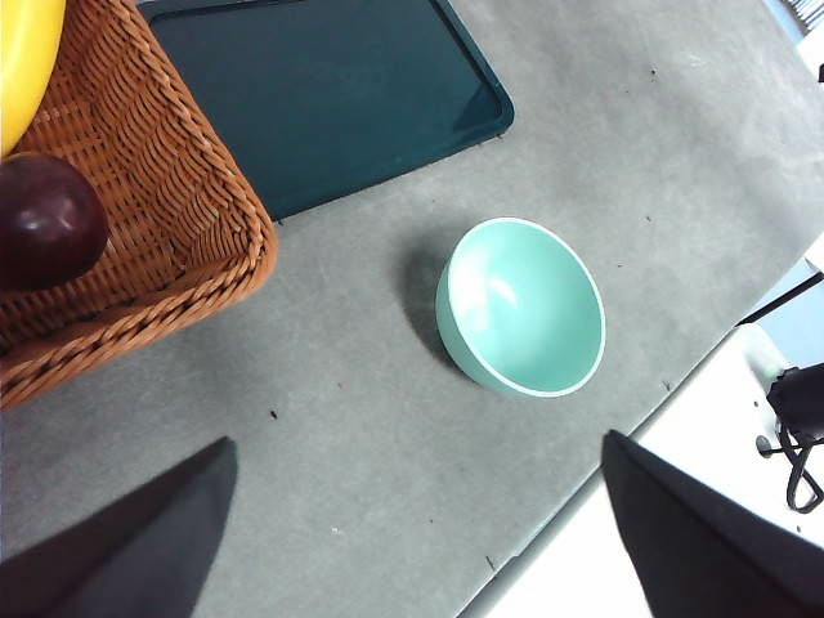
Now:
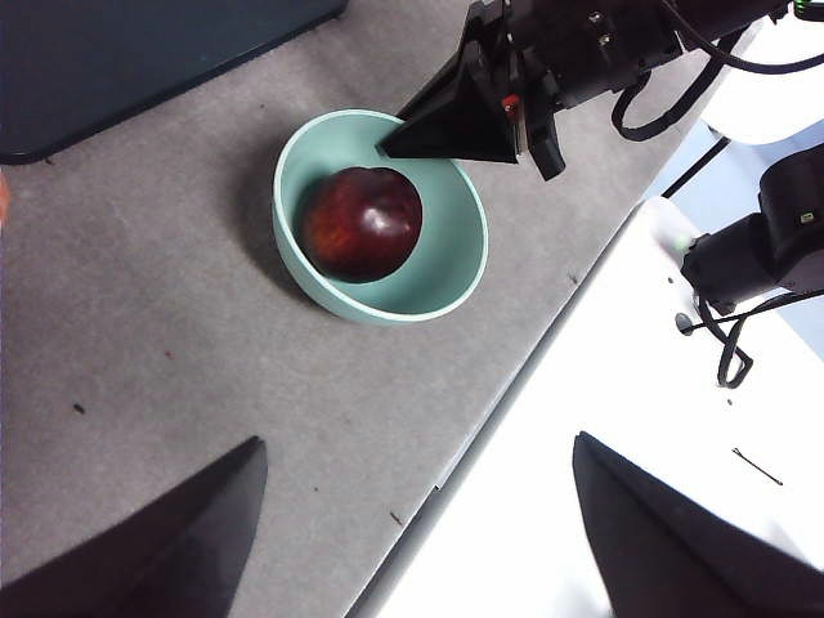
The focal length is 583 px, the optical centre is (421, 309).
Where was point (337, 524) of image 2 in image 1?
[444, 555]
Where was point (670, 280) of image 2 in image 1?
[755, 403]
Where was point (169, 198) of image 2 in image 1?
[357, 264]
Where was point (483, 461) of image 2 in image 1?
[568, 531]
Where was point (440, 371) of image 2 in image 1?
[542, 444]
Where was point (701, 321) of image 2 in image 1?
[779, 446]
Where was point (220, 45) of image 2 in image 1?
[411, 150]
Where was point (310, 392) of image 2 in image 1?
[437, 438]
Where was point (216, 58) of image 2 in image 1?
[407, 160]
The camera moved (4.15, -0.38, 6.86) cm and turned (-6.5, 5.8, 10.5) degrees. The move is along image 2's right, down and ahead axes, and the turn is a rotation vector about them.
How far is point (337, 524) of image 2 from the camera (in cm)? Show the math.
Same point in image 1: (444, 555)
Lens distortion: small
With the camera's turn undone = (444, 555) rotated by (6.5, -5.8, -10.5) degrees = (422, 478)
Disparity in x = 422 - 337 = 85 px
Pixels from centre = 422 - 421 = 1 px
Depth = (focal length * move right - pixels from centre * move ahead) / disparity = (583 * 4.15 - 1 * 6.86) / 85 = (2419.45 - 6.86) / 85 = 2412.59 / 85 = 28.4 cm
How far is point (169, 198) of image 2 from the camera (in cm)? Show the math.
Same point in image 1: (357, 264)
Lens distortion: small
With the camera's turn undone = (357, 264) rotated by (6.5, -5.8, -10.5) degrees = (282, 214)
Disparity in x = 282 - 169 = 113 px
Pixels from centre = 282 - 421 = -139 px
Depth = (focal length * move right - pixels from centre * move ahead) / disparity = (583 * 4.15 - (-139) * 6.86) / 113 = (2419.45 - (-953.54)) / 113 = 3372.99 / 113 = 29.8 cm
